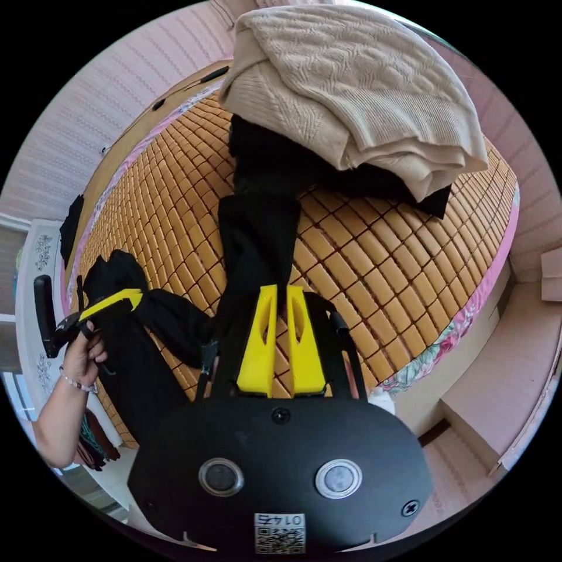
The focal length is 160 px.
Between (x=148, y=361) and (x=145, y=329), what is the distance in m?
0.05

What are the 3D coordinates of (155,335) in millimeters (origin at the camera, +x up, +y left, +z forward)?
(-74, 192, 200)

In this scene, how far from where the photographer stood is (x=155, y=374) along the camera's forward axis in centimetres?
19.4

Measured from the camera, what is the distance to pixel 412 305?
135mm

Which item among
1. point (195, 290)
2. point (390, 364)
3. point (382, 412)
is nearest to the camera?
point (382, 412)

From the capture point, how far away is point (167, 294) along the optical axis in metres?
0.19

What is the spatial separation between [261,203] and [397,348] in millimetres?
205

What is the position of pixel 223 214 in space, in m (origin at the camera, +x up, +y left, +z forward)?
(0.083, 0.069, 0.174)

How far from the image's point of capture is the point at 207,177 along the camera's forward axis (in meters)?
0.20

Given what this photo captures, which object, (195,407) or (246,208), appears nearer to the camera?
(195,407)

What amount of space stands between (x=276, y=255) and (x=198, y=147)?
280 millimetres

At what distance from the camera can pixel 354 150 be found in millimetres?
93

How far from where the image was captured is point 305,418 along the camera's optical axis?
0.139 ft

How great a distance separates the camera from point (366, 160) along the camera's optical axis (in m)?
0.10

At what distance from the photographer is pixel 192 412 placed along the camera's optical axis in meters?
0.04

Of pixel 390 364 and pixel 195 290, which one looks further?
pixel 195 290

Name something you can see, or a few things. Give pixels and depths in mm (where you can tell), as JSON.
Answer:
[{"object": "bunched shirt", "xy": [140, 363]}, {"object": "cream knit", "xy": [350, 75]}, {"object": "mat", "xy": [381, 263], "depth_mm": 146}, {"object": "folded black garment", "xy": [281, 164], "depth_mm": 139}]

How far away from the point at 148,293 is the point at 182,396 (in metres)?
0.16
